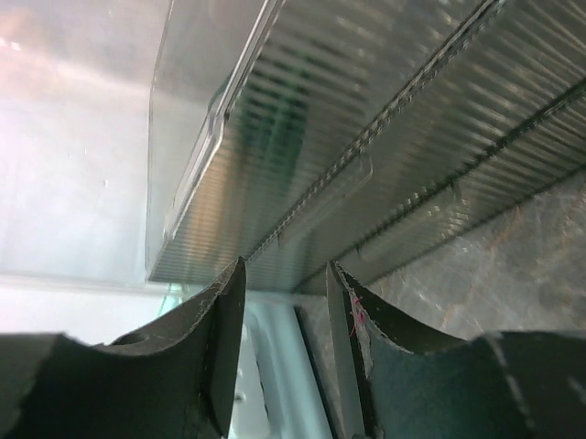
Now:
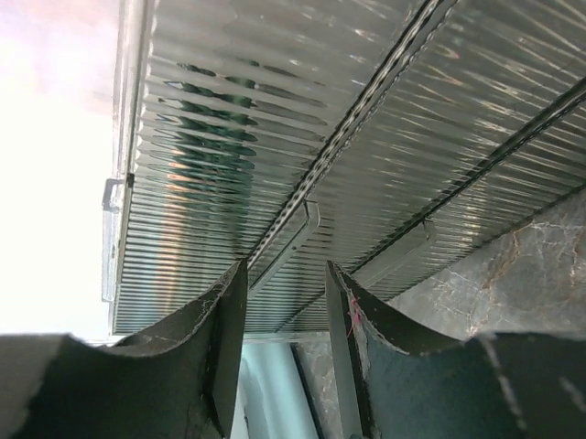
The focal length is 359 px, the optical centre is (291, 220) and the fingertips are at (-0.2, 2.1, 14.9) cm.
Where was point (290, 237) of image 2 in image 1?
[341, 185]
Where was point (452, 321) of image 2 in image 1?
[455, 279]
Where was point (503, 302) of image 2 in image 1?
[502, 261]
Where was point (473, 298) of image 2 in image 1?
[475, 259]
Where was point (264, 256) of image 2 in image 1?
[310, 205]
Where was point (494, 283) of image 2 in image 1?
[496, 244]
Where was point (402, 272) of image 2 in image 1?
[417, 239]
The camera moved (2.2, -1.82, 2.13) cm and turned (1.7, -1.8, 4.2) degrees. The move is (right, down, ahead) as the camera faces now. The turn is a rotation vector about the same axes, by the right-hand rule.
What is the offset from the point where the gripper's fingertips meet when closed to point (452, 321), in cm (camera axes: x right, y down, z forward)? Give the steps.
In image 1: (455, 279)
Lens distortion: small
Without the rotation = (455, 279) rotated by (-1.7, 1.8, -4.2) degrees = (474, 278)
Shift in y = 278 - 321 = -43 px
Pixels from centre = 278 - 220 = 58 px
Depth = (focal length · move down - pixels from centre · move ahead) / shift = (359 · (-1.82) - 58 · 2.13) / (-43) = (-653.38 - 123.54) / (-43) = -776.92 / (-43) = 18.1 cm
Right of the camera = (x - centre x) · depth / focal length = (452 - 291) · 18.1 / 359 = 8.1 cm
Down from the camera = (y - centre y) · depth / focal length = (321 - 220) · 18.1 / 359 = 5.1 cm
Offset = (right, down, depth) - fingertips = (8.1, 5.1, 18.1) - (-0.2, 2.1, 14.9) = (8.3, 3.0, 3.2) cm
Between the fingers? no
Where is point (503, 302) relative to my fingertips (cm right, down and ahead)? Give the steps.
In image 1: (502, 261)
Lens distortion: small
Without the rotation = (502, 261) rotated by (-1.7, 1.8, -4.2) degrees = (521, 256)
Shift in y = 256 - 302 = -46 px
Pixels from centre = 256 - 220 = 36 px
Depth = (focal length · move down - pixels from centre · move ahead) / shift = (359 · (-1.82) - 36 · 2.13) / (-46) = (-653.38 - 76.68) / (-46) = -730.06 / (-46) = 15.9 cm
Right of the camera = (x - centre x) · depth / focal length = (503 - 291) · 15.9 / 359 = 9.4 cm
Down from the camera = (y - centre y) · depth / focal length = (302 - 220) · 15.9 / 359 = 3.6 cm
Offset = (right, down, depth) - fingertips = (9.4, 3.6, 15.9) - (-0.2, 2.1, 14.9) = (9.6, 1.5, 1.0) cm
Between the fingers? no
